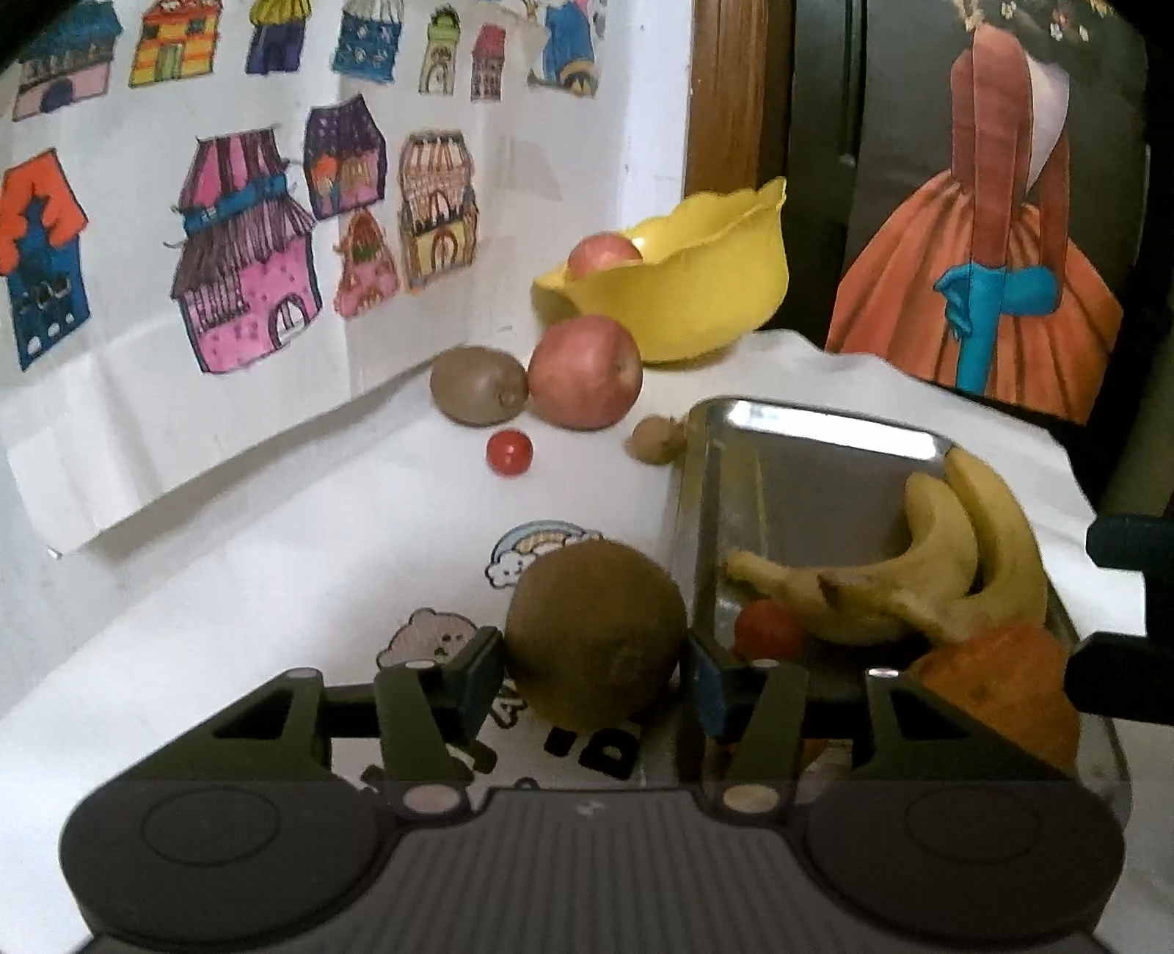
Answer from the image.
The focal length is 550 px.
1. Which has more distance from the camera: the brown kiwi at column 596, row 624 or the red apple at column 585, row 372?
Comparing the red apple at column 585, row 372 with the brown kiwi at column 596, row 624, the object at greater depth is the red apple.
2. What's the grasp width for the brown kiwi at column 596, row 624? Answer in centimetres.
To grasp the brown kiwi at column 596, row 624, the gripper must open about 4.7 centimetres.
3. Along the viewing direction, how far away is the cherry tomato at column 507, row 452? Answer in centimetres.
The cherry tomato at column 507, row 452 sits 27.9 centimetres from the camera.
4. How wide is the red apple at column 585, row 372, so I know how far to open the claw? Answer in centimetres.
The red apple at column 585, row 372 is approximately 6.9 centimetres in width.
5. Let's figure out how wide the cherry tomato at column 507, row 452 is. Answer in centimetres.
Measured across, the cherry tomato at column 507, row 452 comes to 2.4 centimetres.
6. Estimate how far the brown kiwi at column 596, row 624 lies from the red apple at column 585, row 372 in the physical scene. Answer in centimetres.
The actual distance between the red apple at column 585, row 372 and the brown kiwi at column 596, row 624 is close to 19.7 centimetres.
